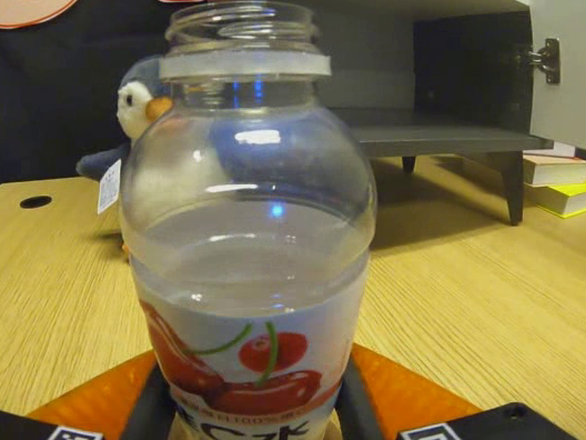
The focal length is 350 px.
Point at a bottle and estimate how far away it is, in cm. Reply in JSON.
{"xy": [244, 185], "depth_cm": 7.4}
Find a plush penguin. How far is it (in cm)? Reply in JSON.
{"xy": [145, 101], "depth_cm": 29.0}
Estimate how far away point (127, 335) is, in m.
0.226
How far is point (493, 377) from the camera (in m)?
0.159
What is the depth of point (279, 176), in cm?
7.4
